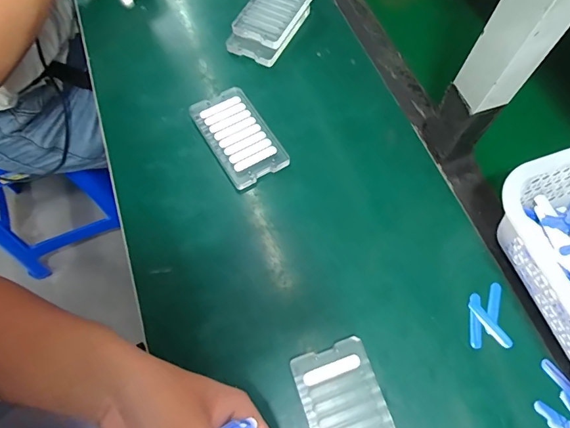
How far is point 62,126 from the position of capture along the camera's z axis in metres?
0.719

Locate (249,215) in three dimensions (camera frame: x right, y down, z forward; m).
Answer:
(-0.038, 0.001, 0.427)

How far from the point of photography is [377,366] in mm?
366

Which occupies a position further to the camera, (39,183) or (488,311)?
(39,183)

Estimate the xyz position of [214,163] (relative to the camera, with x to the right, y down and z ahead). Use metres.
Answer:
(-0.078, -0.057, 0.444)

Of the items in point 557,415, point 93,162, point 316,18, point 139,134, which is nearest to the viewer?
point 557,415

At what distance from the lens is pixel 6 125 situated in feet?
2.201

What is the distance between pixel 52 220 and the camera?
4.145 feet

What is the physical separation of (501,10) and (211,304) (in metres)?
0.354

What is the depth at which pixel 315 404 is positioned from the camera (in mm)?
346

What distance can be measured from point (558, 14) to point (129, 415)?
40.8cm

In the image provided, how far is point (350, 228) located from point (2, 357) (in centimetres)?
31.9

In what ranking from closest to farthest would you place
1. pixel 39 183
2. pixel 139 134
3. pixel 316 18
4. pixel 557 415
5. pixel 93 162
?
pixel 557 415 < pixel 139 134 < pixel 316 18 < pixel 93 162 < pixel 39 183

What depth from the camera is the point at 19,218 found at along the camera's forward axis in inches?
48.12

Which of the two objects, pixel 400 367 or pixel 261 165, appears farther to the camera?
pixel 261 165

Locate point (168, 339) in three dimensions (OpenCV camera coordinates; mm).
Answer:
(-104, 111, 368)

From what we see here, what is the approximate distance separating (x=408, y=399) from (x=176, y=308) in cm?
22.6

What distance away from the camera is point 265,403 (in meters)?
0.351

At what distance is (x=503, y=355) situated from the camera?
37.1 centimetres

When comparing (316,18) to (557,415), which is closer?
(557,415)

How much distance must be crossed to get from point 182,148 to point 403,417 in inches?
13.70

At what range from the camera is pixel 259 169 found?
0.437 metres

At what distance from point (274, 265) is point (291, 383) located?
0.356ft
